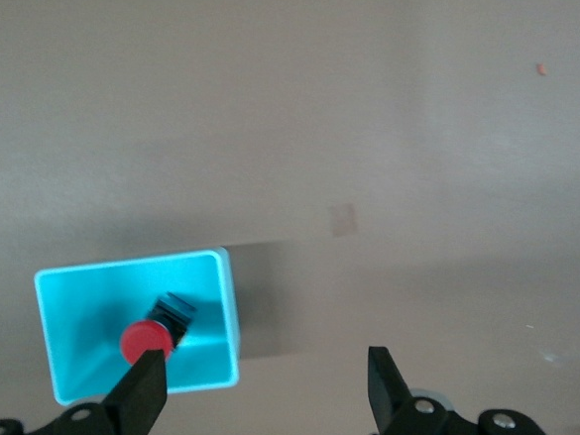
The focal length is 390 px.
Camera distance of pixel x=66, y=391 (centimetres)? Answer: 30 centimetres.
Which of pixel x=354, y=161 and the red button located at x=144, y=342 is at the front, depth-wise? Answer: The red button located at x=144, y=342.
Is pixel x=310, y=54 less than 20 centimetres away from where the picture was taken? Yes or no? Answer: No.
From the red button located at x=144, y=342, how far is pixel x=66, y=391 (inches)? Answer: 3 inches.
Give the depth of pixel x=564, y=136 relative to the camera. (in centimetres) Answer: 35 centimetres.
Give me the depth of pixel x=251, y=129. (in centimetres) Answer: 35 centimetres.
